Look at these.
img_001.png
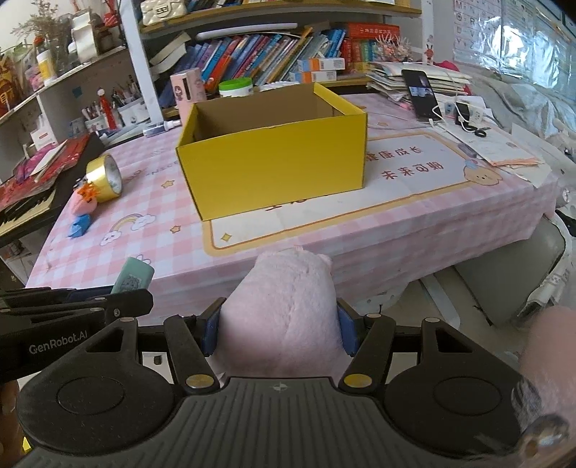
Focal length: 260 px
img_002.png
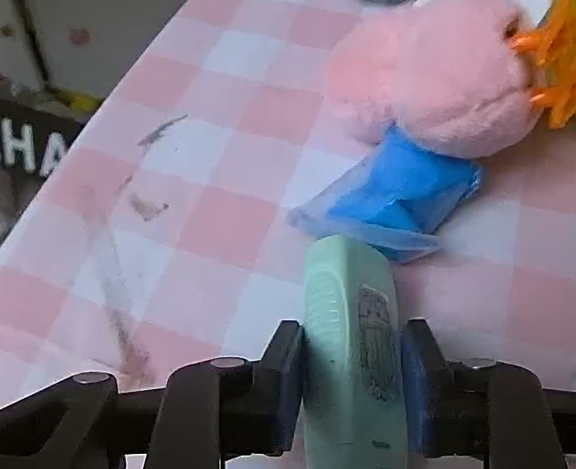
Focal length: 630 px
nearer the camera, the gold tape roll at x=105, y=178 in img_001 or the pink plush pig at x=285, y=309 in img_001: The pink plush pig.
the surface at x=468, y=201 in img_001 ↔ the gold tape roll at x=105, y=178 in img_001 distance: 61.9 centimeters.
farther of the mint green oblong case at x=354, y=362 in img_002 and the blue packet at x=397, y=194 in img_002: The blue packet.
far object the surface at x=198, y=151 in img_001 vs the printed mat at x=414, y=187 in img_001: The printed mat at x=414, y=187 in img_001.
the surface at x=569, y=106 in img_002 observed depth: 16.7 centimeters.
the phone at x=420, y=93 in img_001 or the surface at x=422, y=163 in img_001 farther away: The phone at x=420, y=93 in img_001.
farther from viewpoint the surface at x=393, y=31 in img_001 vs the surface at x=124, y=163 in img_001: The surface at x=393, y=31 in img_001.
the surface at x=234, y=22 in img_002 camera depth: 26.2 centimeters.
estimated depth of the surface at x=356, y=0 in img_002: 27.0 centimeters.
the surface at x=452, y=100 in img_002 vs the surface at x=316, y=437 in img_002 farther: The surface at x=452, y=100 in img_002.
